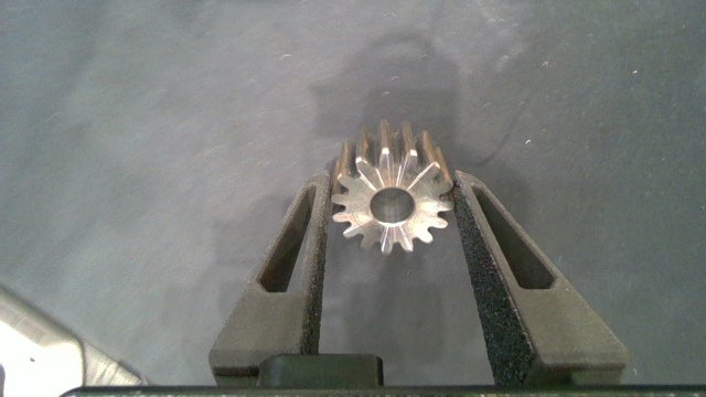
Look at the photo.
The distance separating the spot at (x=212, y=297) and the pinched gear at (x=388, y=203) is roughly 11.9 cm.
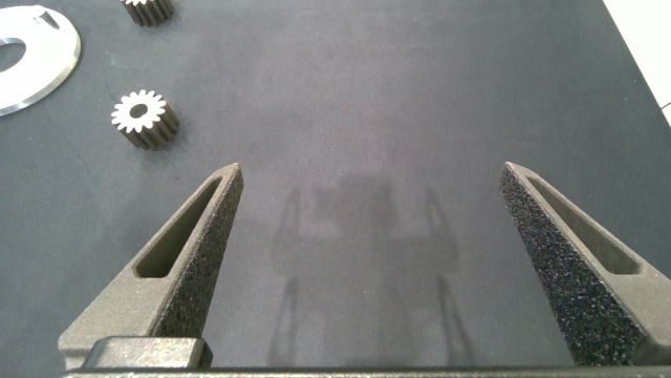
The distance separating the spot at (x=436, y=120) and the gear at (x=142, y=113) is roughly 24.3 cm.
